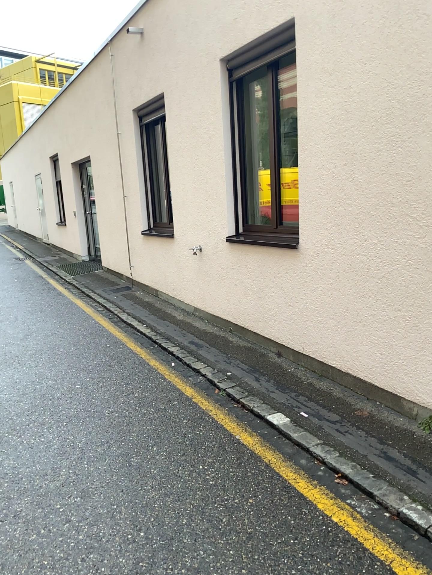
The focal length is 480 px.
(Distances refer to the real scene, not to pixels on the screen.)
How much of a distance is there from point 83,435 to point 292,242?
224cm

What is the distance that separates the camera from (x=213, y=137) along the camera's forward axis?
4738 millimetres

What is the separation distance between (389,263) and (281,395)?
4.18ft

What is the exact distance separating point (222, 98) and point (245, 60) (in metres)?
0.44

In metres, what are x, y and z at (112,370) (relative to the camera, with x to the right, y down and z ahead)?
(-0.90, 0.79, 4.22)

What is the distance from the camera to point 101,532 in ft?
7.30

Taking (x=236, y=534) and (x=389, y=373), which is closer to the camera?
(x=236, y=534)

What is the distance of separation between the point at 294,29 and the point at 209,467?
10.3ft

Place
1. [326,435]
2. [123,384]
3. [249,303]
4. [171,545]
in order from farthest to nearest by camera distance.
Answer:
[249,303], [123,384], [326,435], [171,545]

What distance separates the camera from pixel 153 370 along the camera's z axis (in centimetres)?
423

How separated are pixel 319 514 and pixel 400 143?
213cm

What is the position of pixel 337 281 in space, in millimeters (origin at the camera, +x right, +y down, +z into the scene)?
(909, -3, 3549)

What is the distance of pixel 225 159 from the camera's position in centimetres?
472

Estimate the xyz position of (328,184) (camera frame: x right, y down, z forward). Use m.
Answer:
(0.83, -0.71, 3.48)

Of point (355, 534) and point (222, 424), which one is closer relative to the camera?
point (355, 534)

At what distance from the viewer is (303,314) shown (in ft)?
13.0

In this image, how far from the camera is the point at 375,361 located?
3338 mm

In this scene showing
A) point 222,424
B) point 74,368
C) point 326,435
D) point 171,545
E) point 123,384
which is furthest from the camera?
point 74,368

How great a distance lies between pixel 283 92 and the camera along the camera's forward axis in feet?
14.0

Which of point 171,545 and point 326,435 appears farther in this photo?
point 326,435

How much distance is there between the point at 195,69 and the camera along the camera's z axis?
16.1 ft

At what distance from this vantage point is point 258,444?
2.96 metres

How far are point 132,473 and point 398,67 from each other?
9.22 ft
